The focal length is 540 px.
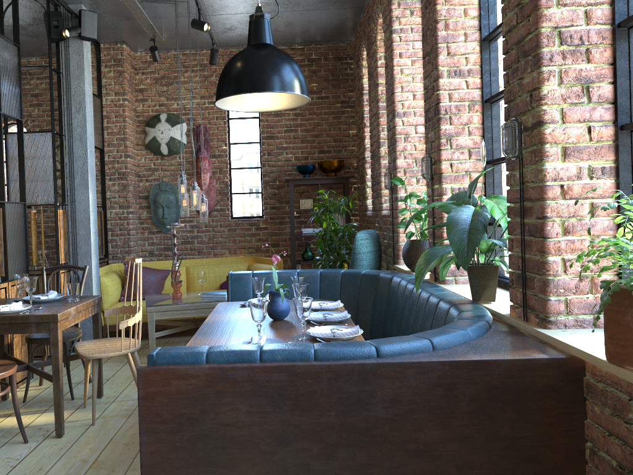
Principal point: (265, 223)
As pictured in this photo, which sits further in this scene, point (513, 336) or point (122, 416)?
point (122, 416)

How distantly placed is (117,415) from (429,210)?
7.71 ft

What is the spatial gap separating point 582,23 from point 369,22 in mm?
3682

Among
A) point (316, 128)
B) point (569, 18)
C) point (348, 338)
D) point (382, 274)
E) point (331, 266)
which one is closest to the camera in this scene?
point (569, 18)

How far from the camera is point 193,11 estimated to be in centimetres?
547

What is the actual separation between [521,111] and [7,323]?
287 centimetres

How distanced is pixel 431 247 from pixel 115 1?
409 cm

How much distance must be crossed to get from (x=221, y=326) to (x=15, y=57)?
9.58ft

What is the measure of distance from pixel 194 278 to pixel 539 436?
4.93 metres

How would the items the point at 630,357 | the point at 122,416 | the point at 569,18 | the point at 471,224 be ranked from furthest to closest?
the point at 122,416 → the point at 471,224 → the point at 569,18 → the point at 630,357

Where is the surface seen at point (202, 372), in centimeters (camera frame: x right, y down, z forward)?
(-19, 46, 168)

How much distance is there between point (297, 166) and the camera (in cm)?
633

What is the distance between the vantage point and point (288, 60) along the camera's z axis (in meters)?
2.83

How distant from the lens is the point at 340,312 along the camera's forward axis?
127 inches

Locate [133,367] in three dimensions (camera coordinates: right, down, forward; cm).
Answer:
(-90, 99, 374)

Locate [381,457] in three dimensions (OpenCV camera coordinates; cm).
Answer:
(36, 71, 166)

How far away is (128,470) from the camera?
8.91 ft

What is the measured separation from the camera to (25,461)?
113 inches

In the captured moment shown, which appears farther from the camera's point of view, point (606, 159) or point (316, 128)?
point (316, 128)

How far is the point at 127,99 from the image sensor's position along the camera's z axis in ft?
20.8

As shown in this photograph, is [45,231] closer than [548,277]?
No

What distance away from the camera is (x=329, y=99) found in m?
6.61

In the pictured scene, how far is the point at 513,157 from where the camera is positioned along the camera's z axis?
201 cm
